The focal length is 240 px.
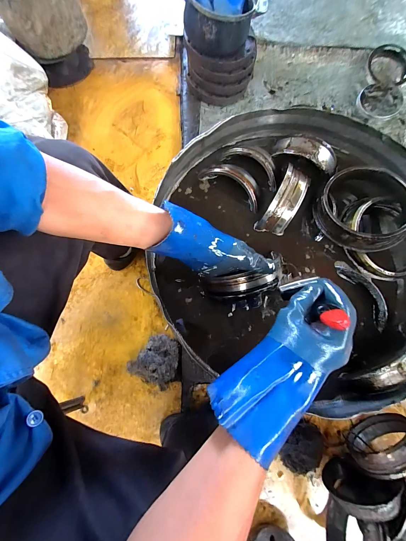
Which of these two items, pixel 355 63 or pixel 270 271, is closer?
pixel 270 271

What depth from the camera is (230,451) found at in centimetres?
23.2

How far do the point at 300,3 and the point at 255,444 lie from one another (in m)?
1.69

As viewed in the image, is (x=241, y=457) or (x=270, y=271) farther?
(x=270, y=271)

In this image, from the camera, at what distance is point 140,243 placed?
354 mm

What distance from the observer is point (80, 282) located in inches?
32.63

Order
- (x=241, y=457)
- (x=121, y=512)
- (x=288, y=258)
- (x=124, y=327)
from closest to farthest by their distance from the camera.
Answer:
1. (x=241, y=457)
2. (x=121, y=512)
3. (x=288, y=258)
4. (x=124, y=327)

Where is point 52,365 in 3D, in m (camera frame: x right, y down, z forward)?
(-0.486, 0.308, 0.773)

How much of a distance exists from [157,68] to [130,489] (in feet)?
4.51

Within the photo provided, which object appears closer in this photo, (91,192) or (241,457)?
(241,457)

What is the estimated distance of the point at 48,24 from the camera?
2.579ft

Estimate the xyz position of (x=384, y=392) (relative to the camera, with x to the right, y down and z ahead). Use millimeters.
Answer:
(301, 201, 394)

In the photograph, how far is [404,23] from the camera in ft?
3.59

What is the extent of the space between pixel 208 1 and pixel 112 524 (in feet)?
4.09

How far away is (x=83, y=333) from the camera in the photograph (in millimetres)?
795

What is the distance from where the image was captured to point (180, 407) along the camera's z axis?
29.09 inches

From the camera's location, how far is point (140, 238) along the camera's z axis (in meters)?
0.34

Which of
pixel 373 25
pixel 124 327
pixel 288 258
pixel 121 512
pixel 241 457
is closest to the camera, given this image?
pixel 241 457

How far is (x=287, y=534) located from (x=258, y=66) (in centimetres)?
159.3

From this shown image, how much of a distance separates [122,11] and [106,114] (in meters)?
0.51

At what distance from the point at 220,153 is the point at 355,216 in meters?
0.32

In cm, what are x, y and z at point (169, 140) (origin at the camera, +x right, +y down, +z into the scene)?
(-13.9, -53.5, 98.4)

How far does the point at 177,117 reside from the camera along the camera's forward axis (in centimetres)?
99.6
